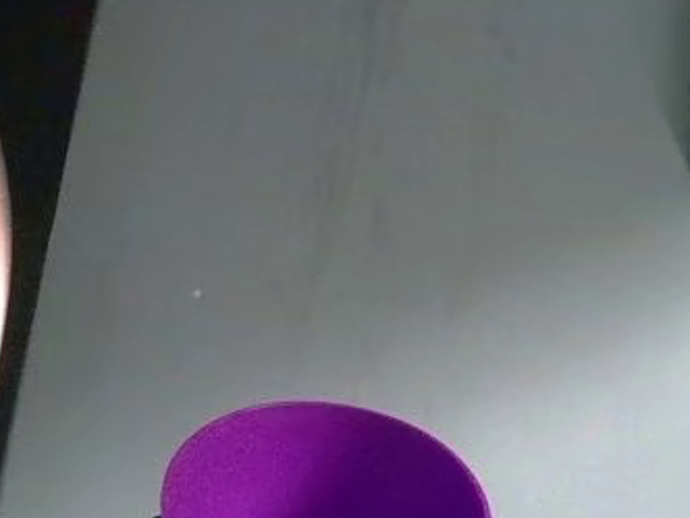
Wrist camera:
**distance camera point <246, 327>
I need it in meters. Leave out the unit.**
0.746

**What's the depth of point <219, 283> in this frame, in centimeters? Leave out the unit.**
74.9

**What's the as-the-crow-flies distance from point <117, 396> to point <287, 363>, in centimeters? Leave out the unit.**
16.0

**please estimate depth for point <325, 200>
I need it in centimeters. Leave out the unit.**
76.1

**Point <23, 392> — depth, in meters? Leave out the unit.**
0.734

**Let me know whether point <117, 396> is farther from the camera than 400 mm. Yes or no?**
yes

